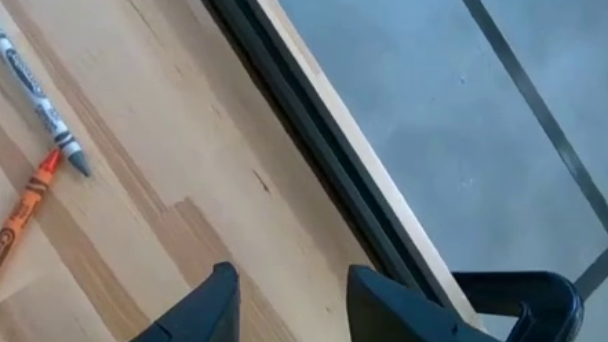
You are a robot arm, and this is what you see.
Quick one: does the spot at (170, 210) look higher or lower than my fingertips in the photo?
Higher

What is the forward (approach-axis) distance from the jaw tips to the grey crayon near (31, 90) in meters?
0.129 meters

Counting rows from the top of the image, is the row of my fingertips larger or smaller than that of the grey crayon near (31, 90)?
Larger

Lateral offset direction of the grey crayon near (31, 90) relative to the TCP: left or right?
Left

